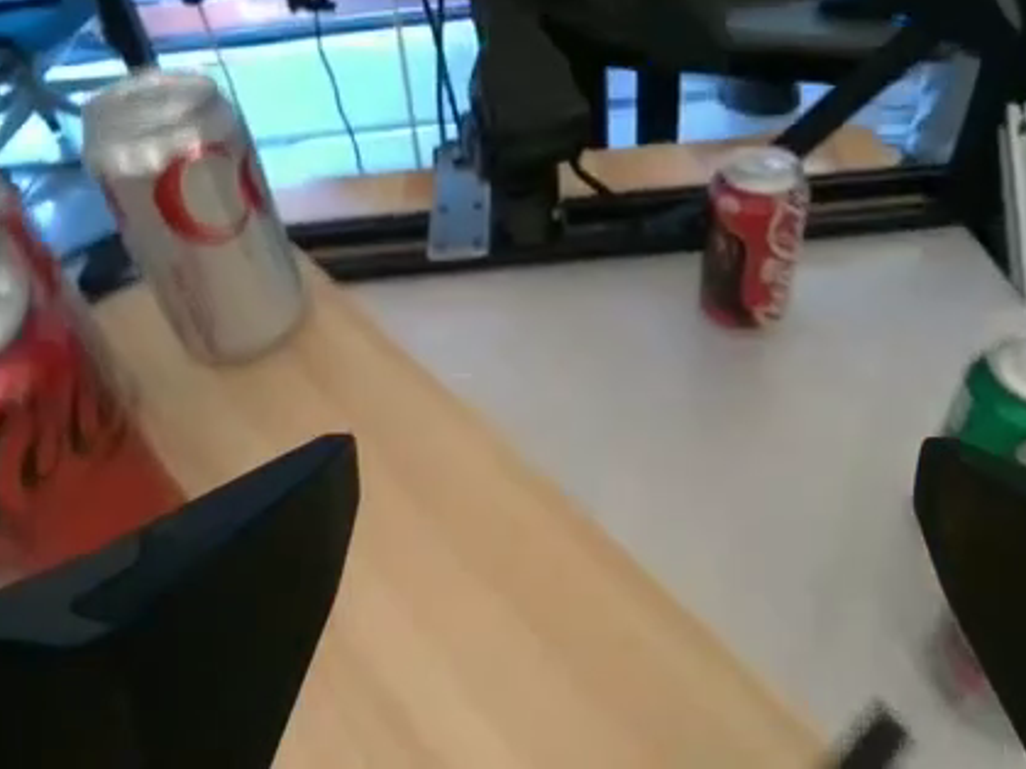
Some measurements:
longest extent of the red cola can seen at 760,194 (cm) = 12.3
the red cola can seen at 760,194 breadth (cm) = 5.8
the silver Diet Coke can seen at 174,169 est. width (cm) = 6.3
